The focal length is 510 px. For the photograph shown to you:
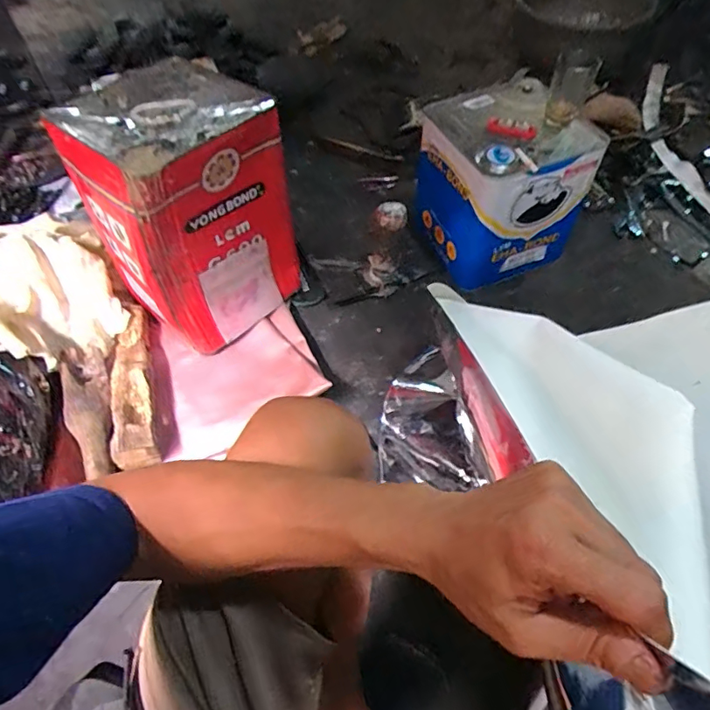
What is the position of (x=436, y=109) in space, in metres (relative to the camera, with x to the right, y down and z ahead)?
(0.143, -0.428, 0.882)

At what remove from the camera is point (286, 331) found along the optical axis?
91.2 cm

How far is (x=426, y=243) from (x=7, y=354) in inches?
27.87

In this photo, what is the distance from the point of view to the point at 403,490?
0.31m

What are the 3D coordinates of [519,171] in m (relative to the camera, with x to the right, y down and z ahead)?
(0.253, -0.281, 0.777)

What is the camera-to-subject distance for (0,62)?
57.82 inches

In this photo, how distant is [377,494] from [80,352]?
0.65 meters

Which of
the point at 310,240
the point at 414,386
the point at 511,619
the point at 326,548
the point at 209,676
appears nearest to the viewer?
the point at 511,619

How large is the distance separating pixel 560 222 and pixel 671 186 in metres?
0.41

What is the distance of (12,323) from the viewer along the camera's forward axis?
2.577ft

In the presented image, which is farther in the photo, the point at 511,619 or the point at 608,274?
the point at 608,274

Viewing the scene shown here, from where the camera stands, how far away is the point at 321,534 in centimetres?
30.0

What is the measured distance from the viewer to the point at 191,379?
822 mm

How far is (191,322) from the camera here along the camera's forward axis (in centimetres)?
84.6

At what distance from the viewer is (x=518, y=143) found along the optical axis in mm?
820

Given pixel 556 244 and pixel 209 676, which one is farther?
pixel 556 244

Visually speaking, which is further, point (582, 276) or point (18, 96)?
point (18, 96)

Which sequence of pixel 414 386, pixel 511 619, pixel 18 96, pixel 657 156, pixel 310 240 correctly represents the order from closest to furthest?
pixel 511 619 < pixel 414 386 < pixel 310 240 < pixel 657 156 < pixel 18 96

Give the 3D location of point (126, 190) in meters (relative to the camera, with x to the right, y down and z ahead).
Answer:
(-0.273, -0.197, 0.605)

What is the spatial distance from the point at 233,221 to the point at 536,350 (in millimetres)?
476

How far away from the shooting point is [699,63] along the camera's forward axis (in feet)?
4.62

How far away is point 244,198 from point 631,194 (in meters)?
0.85

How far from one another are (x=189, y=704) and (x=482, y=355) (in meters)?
0.48
